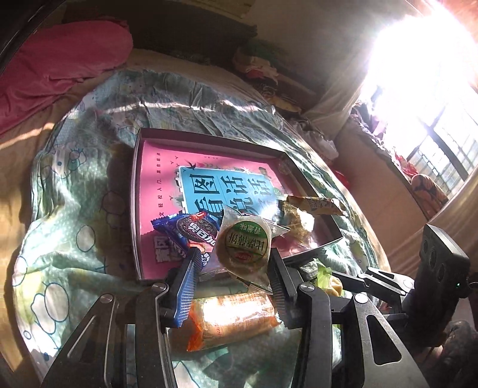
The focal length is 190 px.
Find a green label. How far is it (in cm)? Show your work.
Location: (246, 245)
Edges: (225, 241), (267, 241)
Span in the image = 267 - 225 = 42 px
Real span ≈ 2.6 cm
Depth = focal length × real span / span in the image = 190 × 2.6 / 42 = 11.8 cm
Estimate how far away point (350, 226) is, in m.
0.39
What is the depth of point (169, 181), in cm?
23.7
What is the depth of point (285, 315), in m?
0.07
